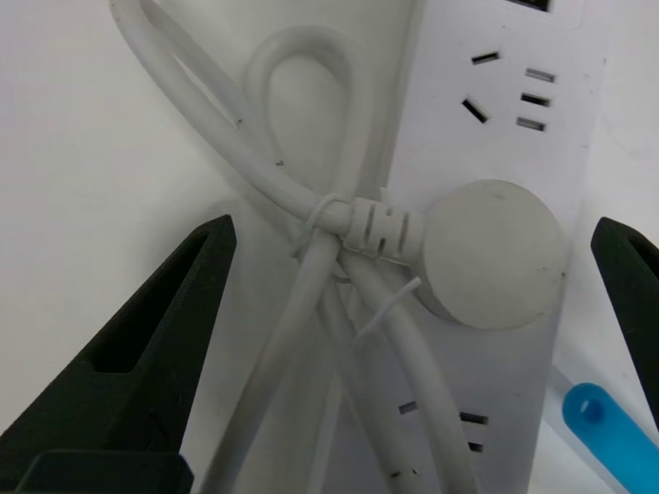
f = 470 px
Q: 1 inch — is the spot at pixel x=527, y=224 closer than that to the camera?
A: no
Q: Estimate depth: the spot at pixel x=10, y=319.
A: 5.5 inches
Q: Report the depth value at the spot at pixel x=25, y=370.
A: 5.5 inches
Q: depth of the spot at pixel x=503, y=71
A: 4.0 inches
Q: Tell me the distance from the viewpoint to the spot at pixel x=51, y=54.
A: 5.7 inches
